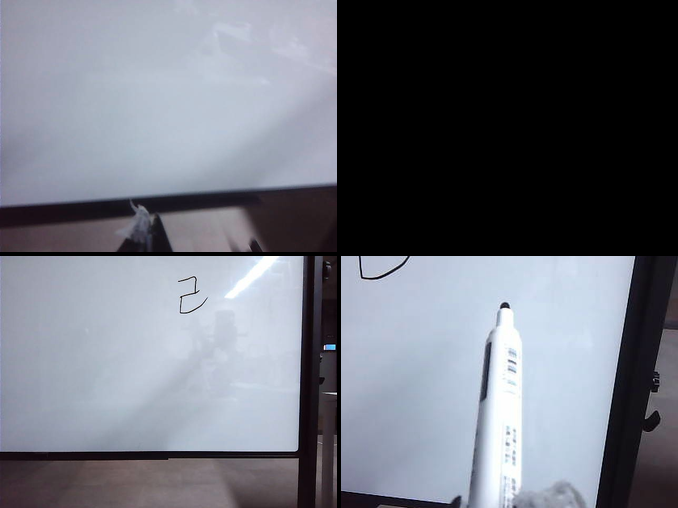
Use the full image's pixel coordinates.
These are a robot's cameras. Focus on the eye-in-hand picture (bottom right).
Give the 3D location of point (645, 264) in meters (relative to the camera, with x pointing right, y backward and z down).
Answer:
(0.134, -0.349, -0.115)

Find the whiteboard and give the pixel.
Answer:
[427,368]

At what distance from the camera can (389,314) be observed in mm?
416

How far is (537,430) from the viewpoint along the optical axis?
1.533 ft

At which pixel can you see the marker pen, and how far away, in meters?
(498, 434), 0.115 meters

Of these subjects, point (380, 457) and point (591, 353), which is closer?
point (591, 353)

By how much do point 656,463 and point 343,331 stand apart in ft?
4.706

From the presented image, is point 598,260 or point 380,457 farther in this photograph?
point 380,457

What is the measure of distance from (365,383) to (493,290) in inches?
7.95

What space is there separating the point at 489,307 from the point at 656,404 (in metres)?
1.767

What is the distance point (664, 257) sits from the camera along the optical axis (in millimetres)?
332

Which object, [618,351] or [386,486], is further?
[386,486]

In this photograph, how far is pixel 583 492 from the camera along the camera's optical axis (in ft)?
1.661

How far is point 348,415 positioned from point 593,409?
31.2cm

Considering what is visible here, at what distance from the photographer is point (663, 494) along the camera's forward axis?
1.399 meters

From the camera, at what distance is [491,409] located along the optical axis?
119mm

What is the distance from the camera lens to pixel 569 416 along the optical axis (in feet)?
1.486

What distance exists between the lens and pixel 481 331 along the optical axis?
16.26 inches

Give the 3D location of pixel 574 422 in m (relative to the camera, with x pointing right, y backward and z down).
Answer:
(0.081, -0.456, 0.051)
